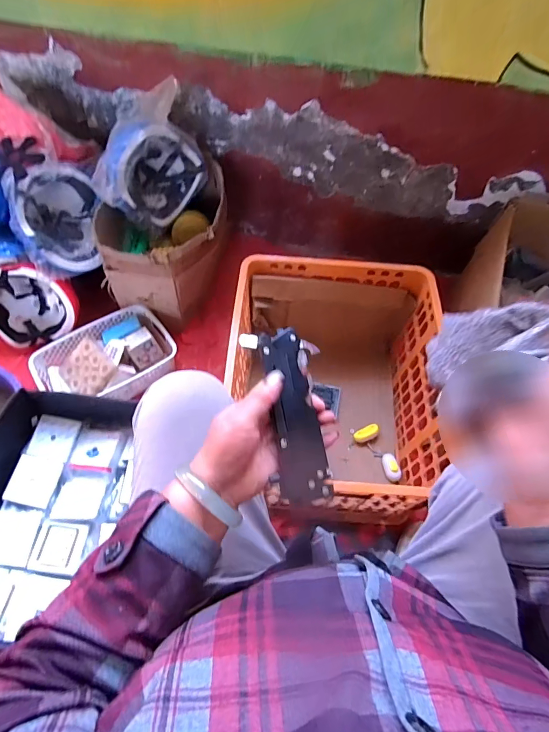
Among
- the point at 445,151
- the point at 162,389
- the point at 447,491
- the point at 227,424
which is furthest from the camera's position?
the point at 445,151

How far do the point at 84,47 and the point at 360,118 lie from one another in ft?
2.059

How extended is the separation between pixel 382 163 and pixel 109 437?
0.905 meters

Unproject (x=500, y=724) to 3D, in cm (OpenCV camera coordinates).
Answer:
(10.9, 17.3, 19.2)

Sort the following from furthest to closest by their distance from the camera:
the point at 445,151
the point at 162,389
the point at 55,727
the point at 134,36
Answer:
the point at 445,151 > the point at 134,36 > the point at 162,389 > the point at 55,727

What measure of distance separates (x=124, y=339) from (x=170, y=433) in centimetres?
56.4

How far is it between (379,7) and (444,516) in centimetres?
89.1

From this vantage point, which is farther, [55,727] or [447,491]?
[447,491]

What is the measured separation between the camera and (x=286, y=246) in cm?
125.0

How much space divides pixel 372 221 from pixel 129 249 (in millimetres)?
666

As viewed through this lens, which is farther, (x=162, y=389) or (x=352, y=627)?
(x=162, y=389)

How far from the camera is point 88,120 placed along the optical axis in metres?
1.023

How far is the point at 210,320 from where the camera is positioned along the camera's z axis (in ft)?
3.594

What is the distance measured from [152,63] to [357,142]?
0.493 meters

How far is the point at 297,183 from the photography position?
1065mm

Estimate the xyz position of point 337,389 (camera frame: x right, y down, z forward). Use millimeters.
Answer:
(153, 58, 972)

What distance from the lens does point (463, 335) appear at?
1.238 ft

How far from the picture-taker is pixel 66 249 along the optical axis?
958 millimetres

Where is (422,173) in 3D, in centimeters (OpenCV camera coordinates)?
(36.7, -47.8, 99.4)

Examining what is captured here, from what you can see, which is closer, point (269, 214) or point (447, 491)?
point (447, 491)

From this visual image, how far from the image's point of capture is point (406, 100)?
0.859 metres

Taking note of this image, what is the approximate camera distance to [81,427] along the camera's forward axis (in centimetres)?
82.9

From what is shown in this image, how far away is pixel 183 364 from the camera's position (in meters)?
1.012
